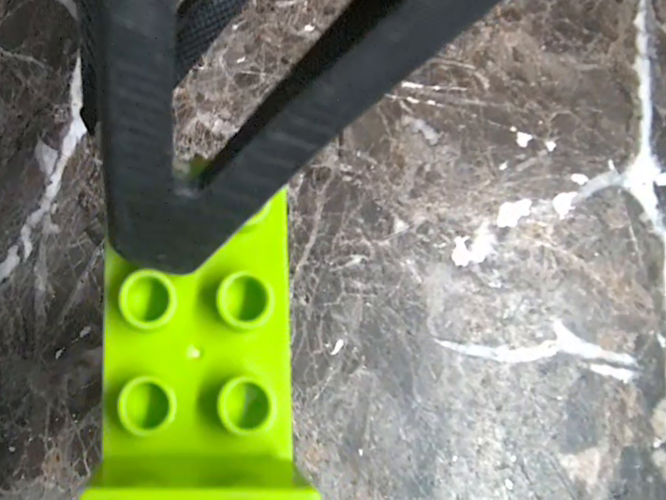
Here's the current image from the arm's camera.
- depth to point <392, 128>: 26 cm.
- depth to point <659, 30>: 29 cm.
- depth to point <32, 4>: 24 cm.
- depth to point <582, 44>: 28 cm.
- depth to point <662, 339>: 26 cm.
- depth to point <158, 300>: 10 cm.
